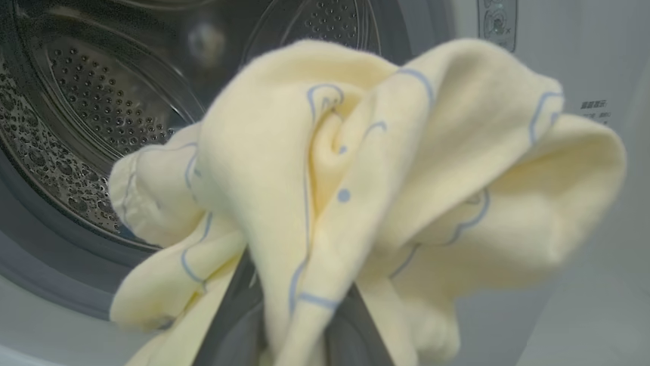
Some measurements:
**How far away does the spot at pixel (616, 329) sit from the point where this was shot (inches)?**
29.8 in

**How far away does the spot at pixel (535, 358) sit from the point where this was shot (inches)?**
26.1 in

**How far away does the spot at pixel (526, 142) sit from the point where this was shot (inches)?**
4.1 in

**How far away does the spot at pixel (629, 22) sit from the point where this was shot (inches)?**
9.0 in

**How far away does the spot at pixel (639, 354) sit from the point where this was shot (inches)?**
28.1 in

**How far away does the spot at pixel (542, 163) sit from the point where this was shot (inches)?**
4.4 in

